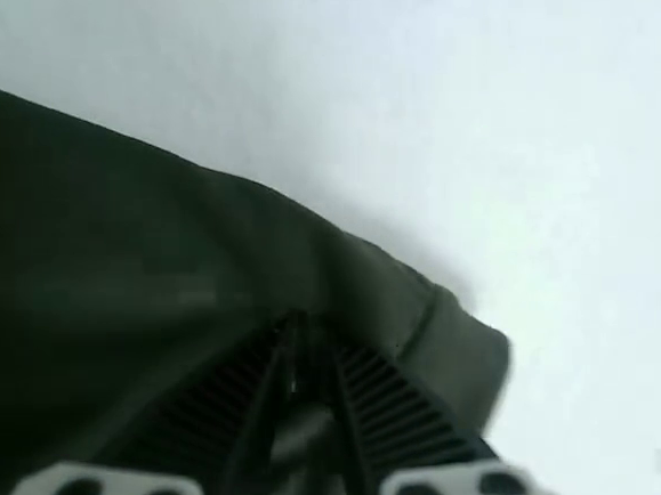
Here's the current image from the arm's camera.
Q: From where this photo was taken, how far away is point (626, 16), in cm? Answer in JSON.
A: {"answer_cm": 13.3}
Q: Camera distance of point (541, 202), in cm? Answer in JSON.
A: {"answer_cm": 14.4}
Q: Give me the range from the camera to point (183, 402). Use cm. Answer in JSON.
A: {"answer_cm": 9.7}
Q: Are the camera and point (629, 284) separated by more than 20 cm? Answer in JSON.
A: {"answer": false}
